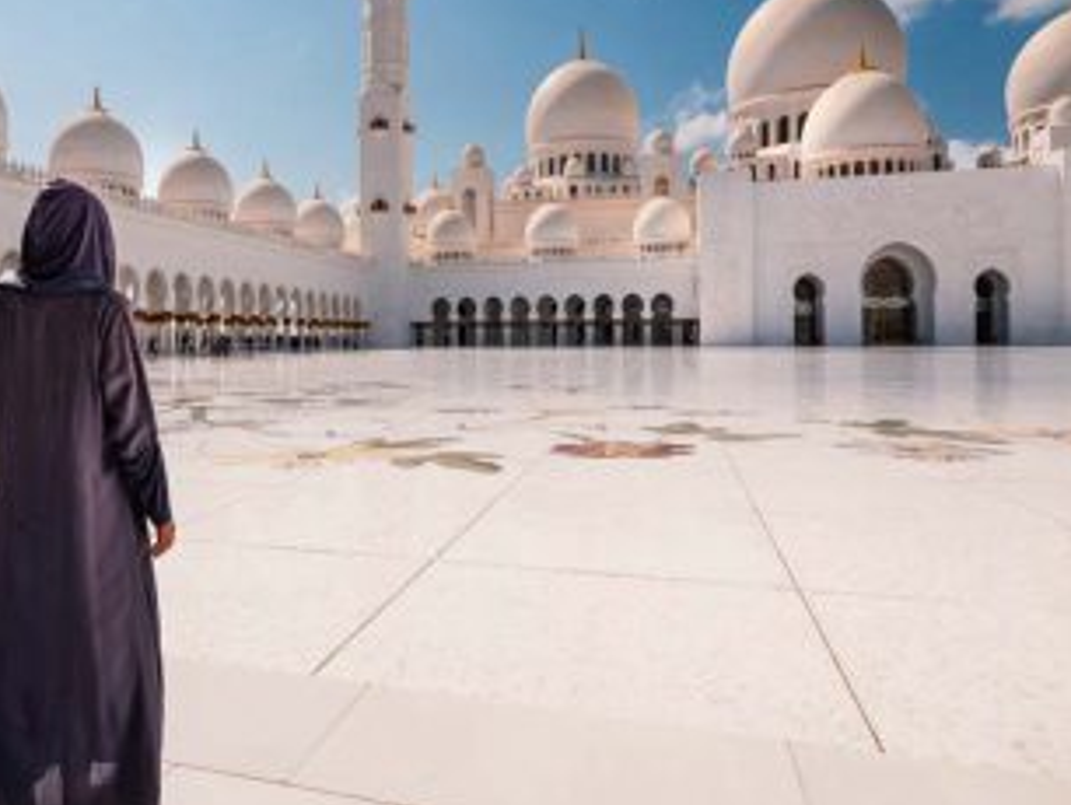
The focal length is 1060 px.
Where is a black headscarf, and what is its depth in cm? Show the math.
Pixel: (68, 243)
Endpoints: (64, 180), (68, 292)
Apparent size = sqrt((68 - 64)**2 + (292 - 180)**2) = 112 px
Real size ~ 27.9 cm
Depth = focal length * real size / apparent size = 1060 * 27.9 / 112 = 264.1 cm
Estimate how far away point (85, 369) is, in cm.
259.7
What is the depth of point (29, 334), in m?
2.618
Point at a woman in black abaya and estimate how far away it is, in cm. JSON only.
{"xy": [61, 554], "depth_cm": 258.4}
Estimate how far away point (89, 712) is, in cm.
259.5
